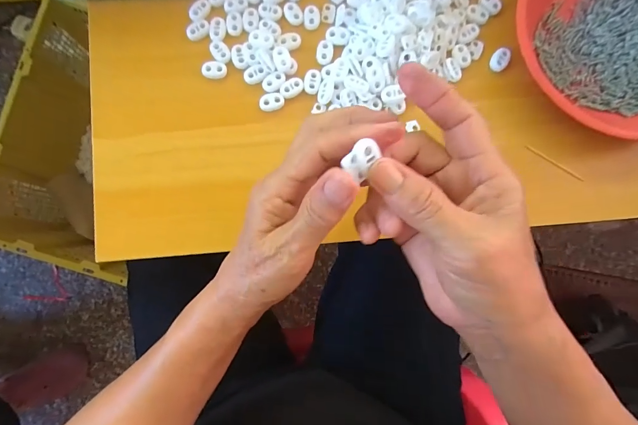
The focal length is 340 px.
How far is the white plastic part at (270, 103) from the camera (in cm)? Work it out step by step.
Edges: (259, 102), (284, 102)
Real size: about 2.3 cm
Size in the image = 284 - 259 = 25 px
Distance from the camera = focal length * real size / size in the image = 340 * 2.3 / 25 = 31.3 cm
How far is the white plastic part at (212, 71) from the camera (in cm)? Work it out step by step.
Edges: (200, 70), (227, 70)
Real size: about 2.4 cm
Size in the image = 227 - 200 = 27 px
Distance from the camera = focal length * real size / size in the image = 340 * 2.4 / 27 = 30.2 cm
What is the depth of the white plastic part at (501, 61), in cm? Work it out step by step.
Edges: (506, 47), (493, 71)
Real size: about 2.5 cm
Size in the image = sqrt((506 - 493)^2 + (71 - 47)^2) = 27 px
Distance from the camera = focal length * real size / size in the image = 340 * 2.5 / 27 = 31.5 cm
